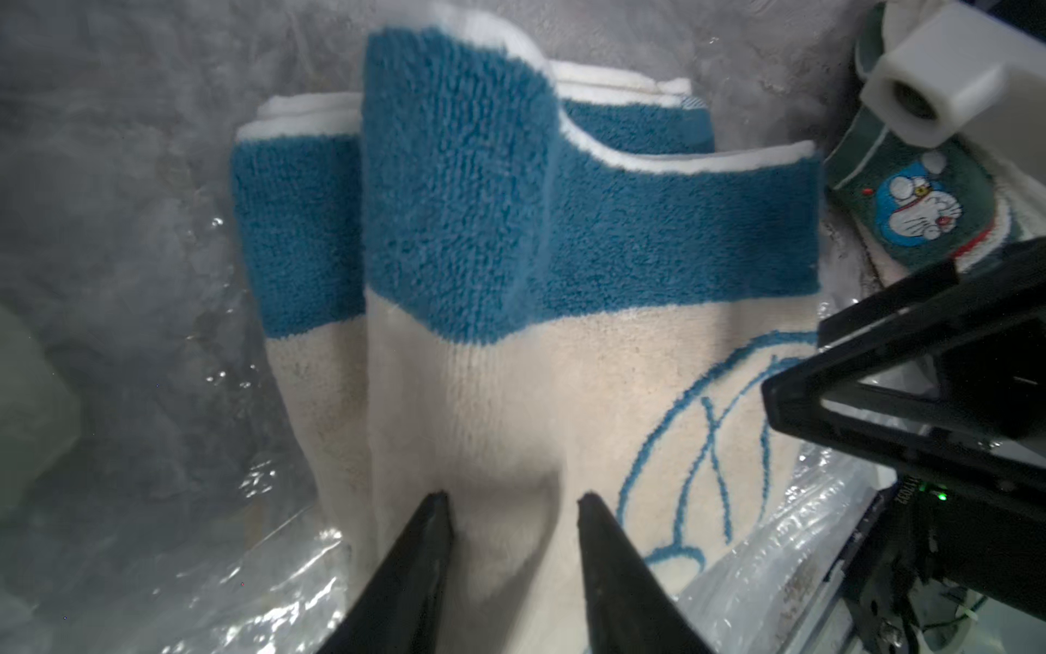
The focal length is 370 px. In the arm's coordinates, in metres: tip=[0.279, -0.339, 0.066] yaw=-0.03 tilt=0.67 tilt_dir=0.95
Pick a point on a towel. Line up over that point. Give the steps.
Towel: pixel (481, 367)
Going straight down, the gripper lands at: (518, 520)
Gap right in the picture ≈ -0.012 m
Gap up in the picture ≈ 0.039 m
Picture right, in the arm's axes = (cos(yaw), sin(yaw)) = (cos(-0.03), sin(-0.03)) = (1.000, -0.030)
Picture up, in the arm's axes = (-sin(yaw), cos(yaw)) = (0.030, 1.000)
Move = gap right × picture right + gap up × picture up = -0.012 × (1.000, -0.030) + 0.039 × (0.030, 1.000) = (-0.011, 0.039) m
New position = tip + move = (0.279, -0.339) + (-0.011, 0.039) = (0.268, -0.300) m
Distance to move = √((-0.011)² + 0.039²) = 0.041 m
Lined up before the move (within 0.02 m)? 0.041 ≥ 0.02, so no
